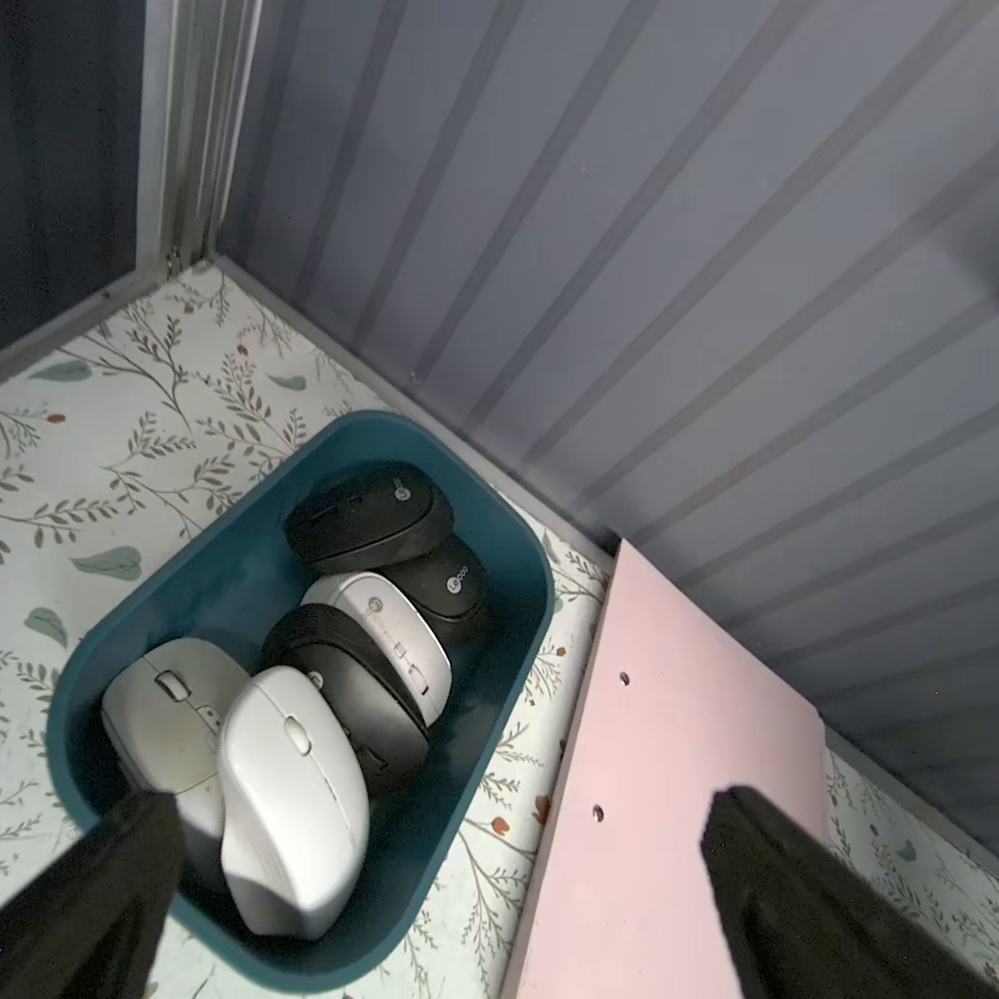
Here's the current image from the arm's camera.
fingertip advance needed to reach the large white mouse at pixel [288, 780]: 9.0 cm
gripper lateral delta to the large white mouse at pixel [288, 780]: 5.8 cm left
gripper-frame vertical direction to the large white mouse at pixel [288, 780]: down
